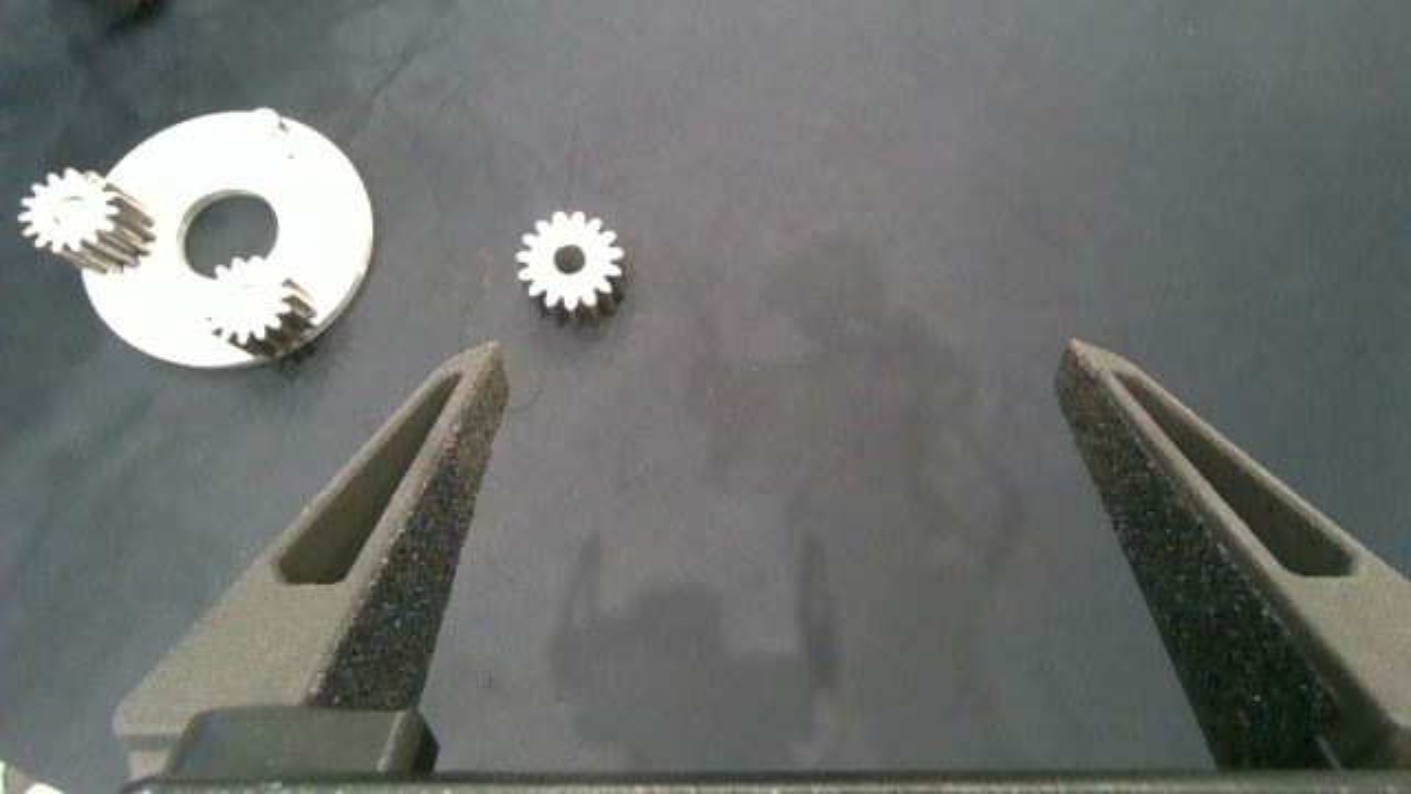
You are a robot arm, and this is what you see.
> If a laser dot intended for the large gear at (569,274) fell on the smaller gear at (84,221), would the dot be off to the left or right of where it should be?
left
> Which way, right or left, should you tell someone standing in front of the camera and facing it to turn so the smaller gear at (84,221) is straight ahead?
right
